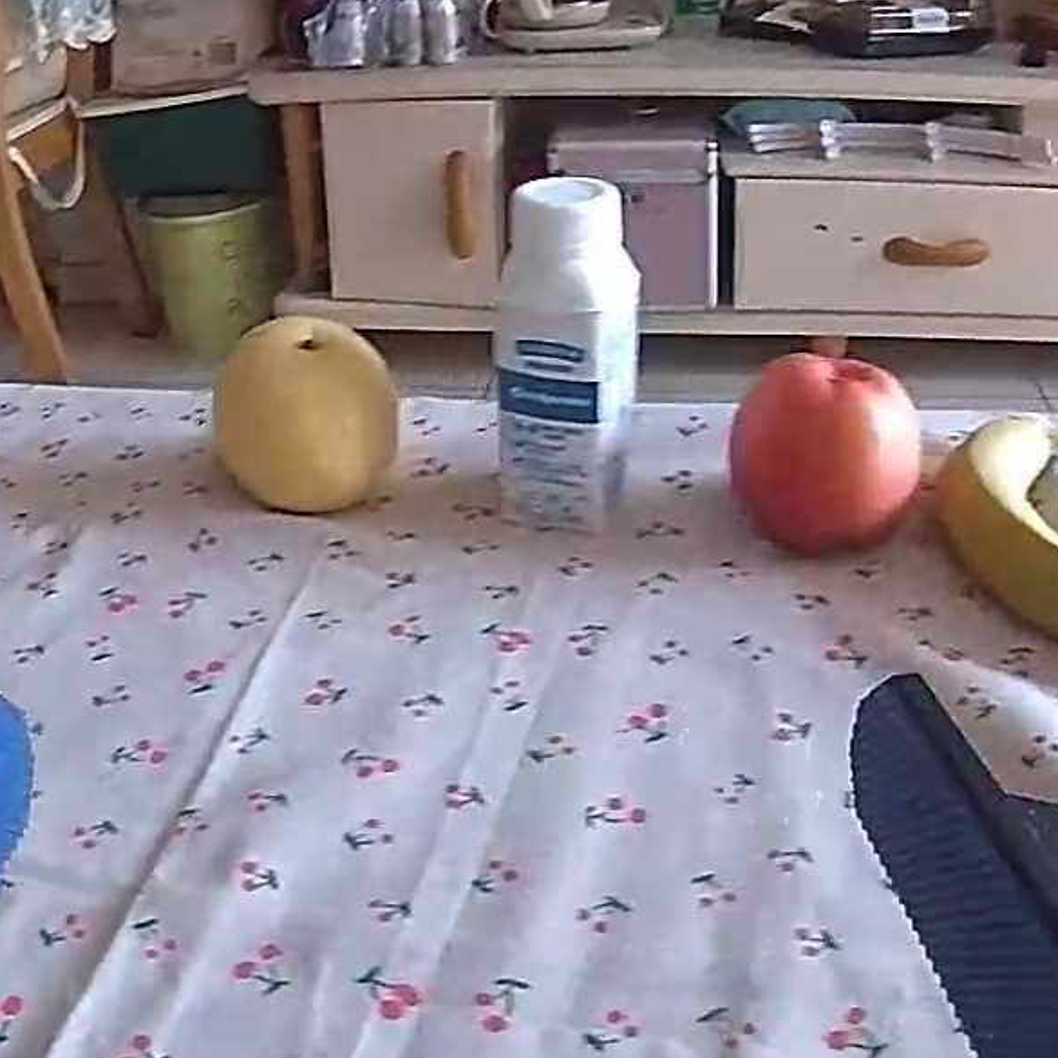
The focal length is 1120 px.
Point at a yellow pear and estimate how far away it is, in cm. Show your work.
Position in the image: (304, 411)
Endpoints: (305, 315), (305, 514)
Apparent size = 514 - 315 = 199 px
Physical size: about 8.4 cm
Depth = focal length * physical size / apparent size = 1120 * 8.4 / 199 = 47.3 cm
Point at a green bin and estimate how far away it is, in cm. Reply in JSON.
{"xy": [214, 275], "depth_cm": 167.1}
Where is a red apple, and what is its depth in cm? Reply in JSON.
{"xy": [825, 453], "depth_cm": 39.9}
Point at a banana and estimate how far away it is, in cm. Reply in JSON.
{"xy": [1042, 534], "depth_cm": 36.1}
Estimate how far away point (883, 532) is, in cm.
41.3
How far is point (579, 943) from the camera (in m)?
0.27
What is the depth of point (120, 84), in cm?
164.7
